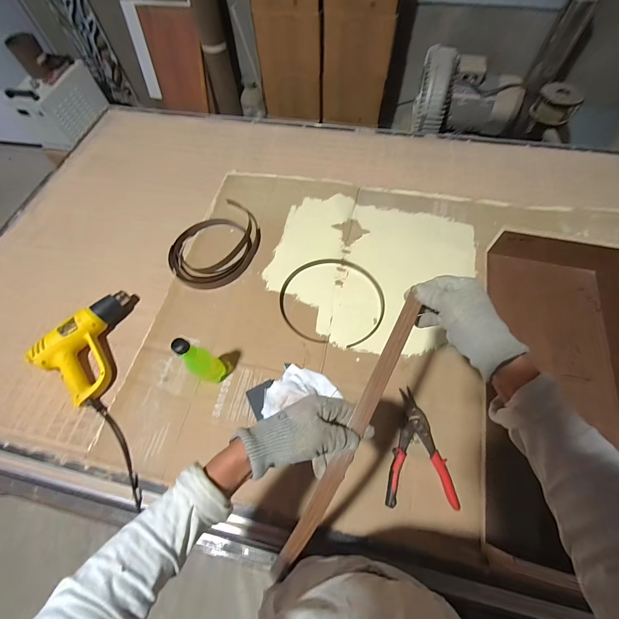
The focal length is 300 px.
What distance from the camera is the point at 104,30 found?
1802 millimetres

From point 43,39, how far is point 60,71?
11.82 inches

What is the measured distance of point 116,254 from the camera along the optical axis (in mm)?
913

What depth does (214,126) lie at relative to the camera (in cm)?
113.9

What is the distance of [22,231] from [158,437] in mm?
809

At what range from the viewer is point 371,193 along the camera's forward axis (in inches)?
38.63

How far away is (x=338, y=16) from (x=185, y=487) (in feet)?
6.240

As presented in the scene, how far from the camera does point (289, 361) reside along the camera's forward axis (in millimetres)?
746

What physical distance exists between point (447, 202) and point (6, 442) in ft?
4.310

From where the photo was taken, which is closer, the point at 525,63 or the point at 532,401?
the point at 532,401

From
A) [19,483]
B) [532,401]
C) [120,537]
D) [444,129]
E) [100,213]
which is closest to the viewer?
[120,537]

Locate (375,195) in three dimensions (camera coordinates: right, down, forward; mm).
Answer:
(213, -368, 980)

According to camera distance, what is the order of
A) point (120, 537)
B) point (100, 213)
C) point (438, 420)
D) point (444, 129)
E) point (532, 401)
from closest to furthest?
1. point (120, 537)
2. point (532, 401)
3. point (438, 420)
4. point (100, 213)
5. point (444, 129)

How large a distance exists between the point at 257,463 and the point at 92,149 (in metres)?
1.322

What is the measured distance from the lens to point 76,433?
69.4cm

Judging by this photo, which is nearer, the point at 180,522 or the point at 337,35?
the point at 180,522

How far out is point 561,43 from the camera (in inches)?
53.78

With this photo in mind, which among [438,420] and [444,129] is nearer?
[438,420]

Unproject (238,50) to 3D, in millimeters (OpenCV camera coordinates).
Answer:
(-412, -1510, 1771)

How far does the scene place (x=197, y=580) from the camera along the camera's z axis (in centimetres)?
110.1

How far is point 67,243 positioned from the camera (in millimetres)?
924

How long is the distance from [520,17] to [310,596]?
2432 mm

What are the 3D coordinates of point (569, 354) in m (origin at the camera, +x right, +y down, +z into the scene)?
(0.599, 0.104, 0.699)
